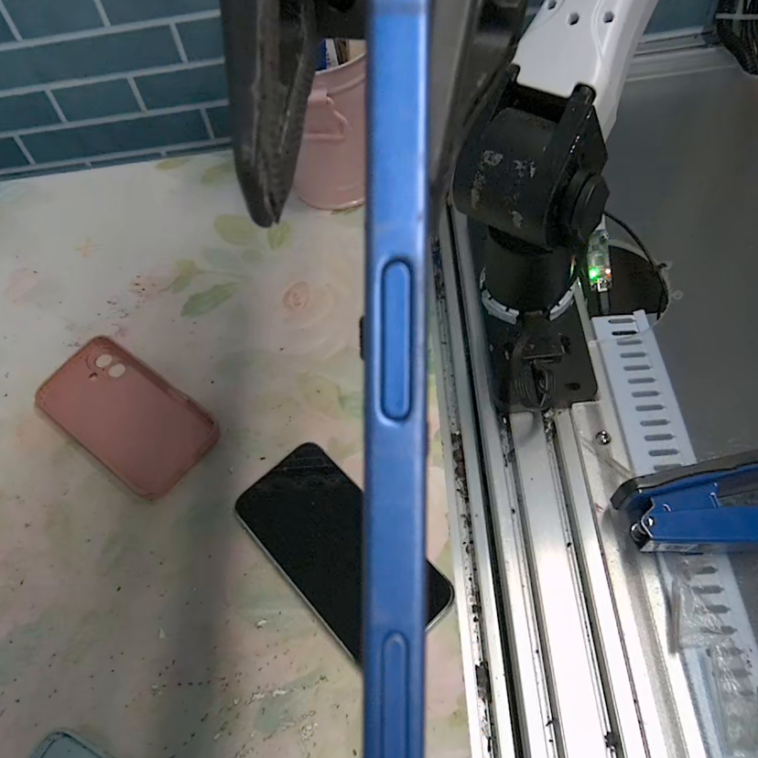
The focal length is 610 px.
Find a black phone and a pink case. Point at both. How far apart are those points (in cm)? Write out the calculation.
Black phone: pixel (301, 505), depth ≈ 40.7 cm
Pink case: pixel (131, 417), depth ≈ 46.9 cm
Difference across the image ≈ 14.9 cm
Depth difference = 46.9 - 40.7 = 6.2 cm
Straight-line distance = √(difference across the image² + depth difference²) = √(14.9² + 6.2²) = 16.1 cm
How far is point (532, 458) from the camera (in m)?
0.41
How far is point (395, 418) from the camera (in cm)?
7.4
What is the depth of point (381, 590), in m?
0.07
